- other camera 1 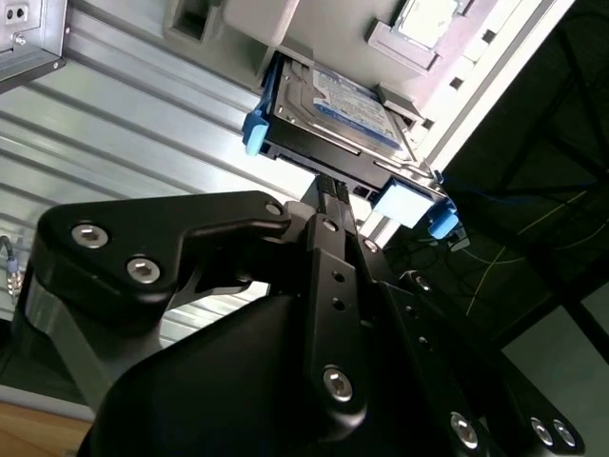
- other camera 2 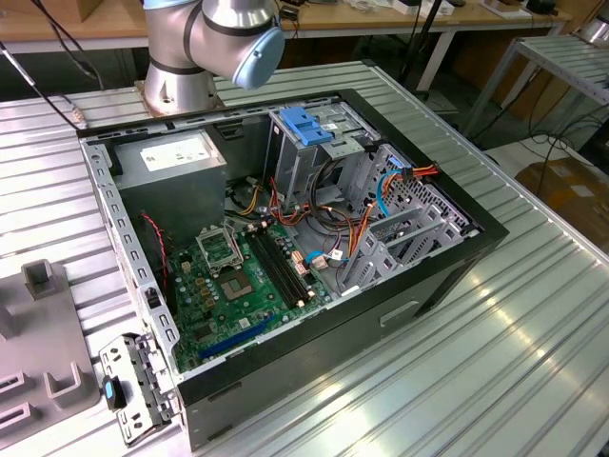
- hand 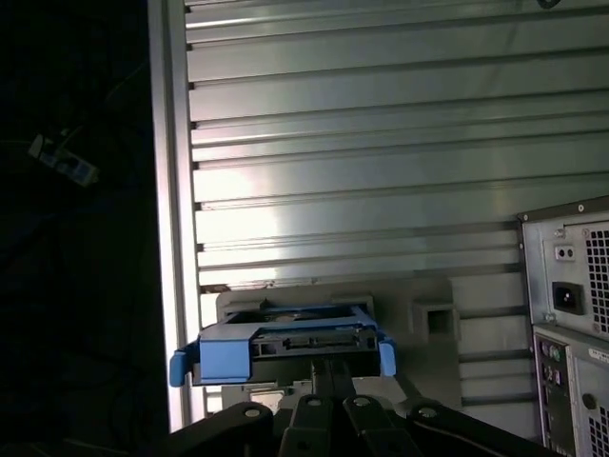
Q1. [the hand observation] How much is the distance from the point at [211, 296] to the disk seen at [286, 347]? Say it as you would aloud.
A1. Seventeen centimetres.

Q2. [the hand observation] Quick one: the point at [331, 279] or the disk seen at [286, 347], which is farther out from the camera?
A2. The point at [331, 279].

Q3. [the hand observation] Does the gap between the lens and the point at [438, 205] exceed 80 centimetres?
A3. No.

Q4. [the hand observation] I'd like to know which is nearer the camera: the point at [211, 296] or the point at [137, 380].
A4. The point at [211, 296].

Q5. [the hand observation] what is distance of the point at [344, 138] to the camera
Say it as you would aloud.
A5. Thirty-six centimetres.

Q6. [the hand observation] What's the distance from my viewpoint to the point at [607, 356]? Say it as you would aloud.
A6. Twenty-five centimetres.

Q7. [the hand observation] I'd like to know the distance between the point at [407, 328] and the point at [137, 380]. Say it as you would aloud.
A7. One hundred nine centimetres.

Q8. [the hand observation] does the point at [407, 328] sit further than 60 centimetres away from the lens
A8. No.

